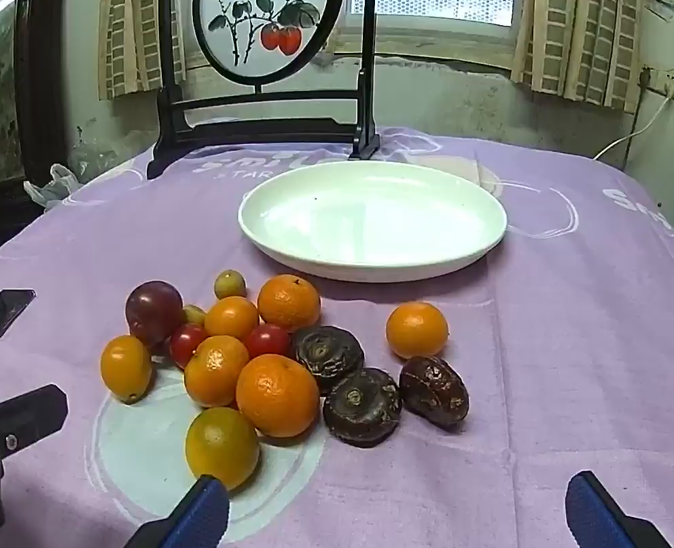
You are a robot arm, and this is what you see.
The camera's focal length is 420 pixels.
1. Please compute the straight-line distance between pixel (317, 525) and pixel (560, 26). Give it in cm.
105.6 cm
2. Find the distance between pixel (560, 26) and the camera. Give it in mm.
755 mm
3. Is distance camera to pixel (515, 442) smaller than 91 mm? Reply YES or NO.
NO
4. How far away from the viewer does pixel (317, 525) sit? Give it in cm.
17.2 cm
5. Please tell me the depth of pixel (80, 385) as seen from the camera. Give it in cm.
25.9 cm
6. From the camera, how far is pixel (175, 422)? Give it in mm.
229 mm
